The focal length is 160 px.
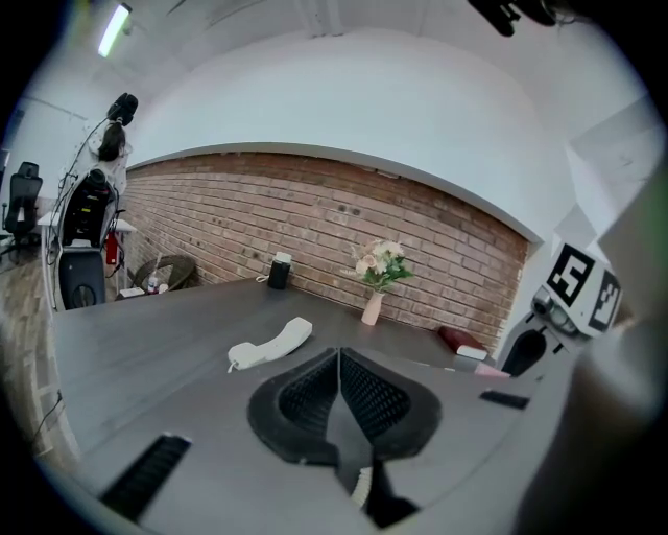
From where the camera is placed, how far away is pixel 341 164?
2.384ft

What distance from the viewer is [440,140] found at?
20.45 inches

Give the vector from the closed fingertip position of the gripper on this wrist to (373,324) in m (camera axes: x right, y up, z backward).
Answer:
(0.141, -0.168, -0.484)

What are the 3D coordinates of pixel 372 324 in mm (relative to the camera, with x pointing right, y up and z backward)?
(145, -221, -594)

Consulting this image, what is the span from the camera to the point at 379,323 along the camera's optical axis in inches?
24.79

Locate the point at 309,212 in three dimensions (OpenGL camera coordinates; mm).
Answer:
(-131, 282, -762)

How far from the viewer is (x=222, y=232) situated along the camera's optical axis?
84.0 centimetres

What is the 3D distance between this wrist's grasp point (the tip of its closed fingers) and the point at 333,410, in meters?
0.18

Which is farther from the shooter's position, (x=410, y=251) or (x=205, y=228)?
(x=205, y=228)

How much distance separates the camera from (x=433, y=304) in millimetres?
696

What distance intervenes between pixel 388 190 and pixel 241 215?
822 millimetres

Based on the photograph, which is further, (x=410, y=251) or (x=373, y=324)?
(x=410, y=251)

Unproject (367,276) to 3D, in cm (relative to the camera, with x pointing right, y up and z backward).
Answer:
(10.9, -2.7, -52.1)

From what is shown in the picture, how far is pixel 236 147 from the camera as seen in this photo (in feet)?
2.35

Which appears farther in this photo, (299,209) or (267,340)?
(299,209)

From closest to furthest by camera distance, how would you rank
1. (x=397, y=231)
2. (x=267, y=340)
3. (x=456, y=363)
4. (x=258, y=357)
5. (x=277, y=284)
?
(x=258, y=357) → (x=267, y=340) → (x=456, y=363) → (x=277, y=284) → (x=397, y=231)

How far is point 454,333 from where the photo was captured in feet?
1.95

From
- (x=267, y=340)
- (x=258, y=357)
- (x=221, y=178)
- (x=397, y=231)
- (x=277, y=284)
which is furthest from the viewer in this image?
(x=221, y=178)

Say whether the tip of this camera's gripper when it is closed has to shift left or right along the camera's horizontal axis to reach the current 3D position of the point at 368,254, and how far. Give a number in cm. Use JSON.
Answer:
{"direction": "right", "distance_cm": 10.2}

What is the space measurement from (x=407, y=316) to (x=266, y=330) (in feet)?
2.10

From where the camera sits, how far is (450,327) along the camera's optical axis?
68.3 centimetres

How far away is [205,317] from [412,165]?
2.852 ft

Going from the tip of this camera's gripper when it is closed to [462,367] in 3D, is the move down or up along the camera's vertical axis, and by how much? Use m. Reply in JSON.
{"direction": "down", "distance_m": 0.279}

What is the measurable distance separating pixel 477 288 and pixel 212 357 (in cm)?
105.6

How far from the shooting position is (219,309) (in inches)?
13.76

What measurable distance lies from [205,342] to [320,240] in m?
0.62

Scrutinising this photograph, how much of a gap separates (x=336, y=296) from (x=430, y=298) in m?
0.47
